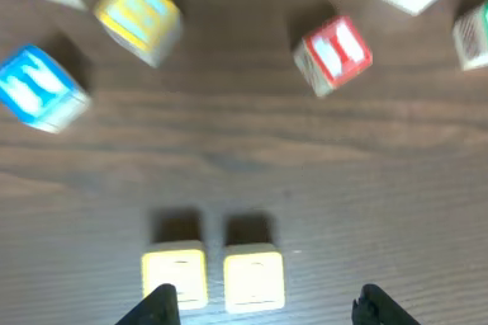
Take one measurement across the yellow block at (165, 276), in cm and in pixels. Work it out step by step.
Real size ≈ 3.1 cm
Endpoints: (143, 278), (204, 274)
Size in the image = √((204 − 143)² + (278 − 274)²) = 61 px
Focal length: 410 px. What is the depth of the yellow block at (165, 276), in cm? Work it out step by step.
Distance = focal length × real size ÷ size in the image = 410 × 3.1 ÷ 61 = 20.8 cm
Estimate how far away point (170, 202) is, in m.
0.24
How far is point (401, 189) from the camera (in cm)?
26.2
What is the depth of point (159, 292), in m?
0.09
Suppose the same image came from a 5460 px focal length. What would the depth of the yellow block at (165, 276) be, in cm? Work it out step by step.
Distance = focal length × real size ÷ size in the image = 5460 × 3.1 ÷ 61 = 277.5 cm
